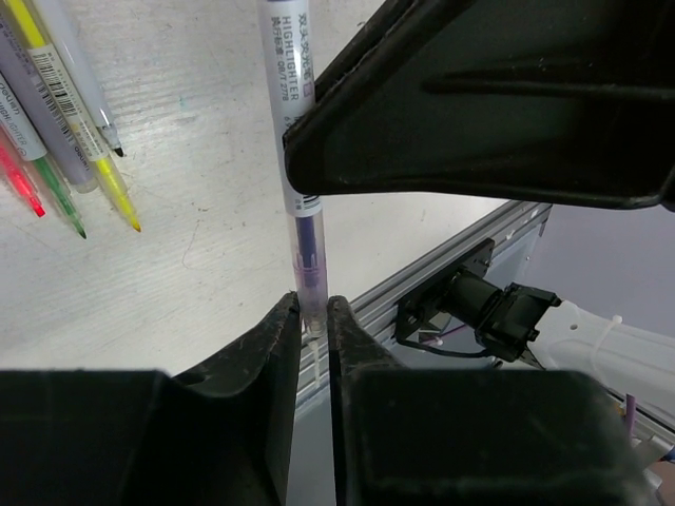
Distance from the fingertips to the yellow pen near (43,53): 14.3 centimeters.
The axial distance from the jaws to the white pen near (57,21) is 9.2 centimeters.
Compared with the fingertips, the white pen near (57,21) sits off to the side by 10.3 centimeters to the left.
